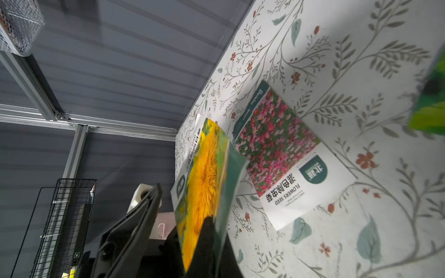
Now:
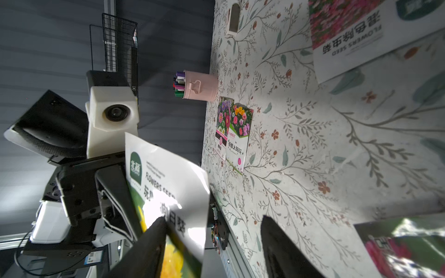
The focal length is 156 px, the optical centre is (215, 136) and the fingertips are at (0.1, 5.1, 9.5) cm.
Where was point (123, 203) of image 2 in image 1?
out of view
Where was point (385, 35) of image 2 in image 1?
[305, 192]
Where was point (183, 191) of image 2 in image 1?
out of view
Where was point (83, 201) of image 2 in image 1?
out of view
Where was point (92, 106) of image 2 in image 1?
out of view
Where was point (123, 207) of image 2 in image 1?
out of view
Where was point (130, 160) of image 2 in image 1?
out of view
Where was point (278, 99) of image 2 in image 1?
[247, 246]
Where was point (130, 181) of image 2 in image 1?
out of view
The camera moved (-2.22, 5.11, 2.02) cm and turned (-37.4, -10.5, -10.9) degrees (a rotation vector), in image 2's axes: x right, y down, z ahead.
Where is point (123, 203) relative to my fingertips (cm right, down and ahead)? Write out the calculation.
In image 1: out of view, so can't triangulate
Depth by eye ≈ 12.5 cm
Right of the camera ≈ -7.4 cm
Down from the camera ≈ 5.0 cm
Offset = (right, down, depth) - fingertips = (-7.4, 5.0, 12.5) - (0.1, 5.1, 9.5) = (-7.5, -0.1, 3.0) cm
Between the fingers? no
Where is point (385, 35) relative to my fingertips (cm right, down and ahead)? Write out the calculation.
In image 1: (305, 192)
Lens distortion: small, but non-square pixels can throw off triangulation
Depth by eye ≈ 13.8 cm
Right of the camera ≈ 15.1 cm
Down from the camera ≈ -8.4 cm
Offset = (right, down, depth) - fingertips = (15.1, -8.4, 13.8) - (0.1, 5.1, 9.5) = (15.0, -13.5, 4.3) cm
Between the fingers? no
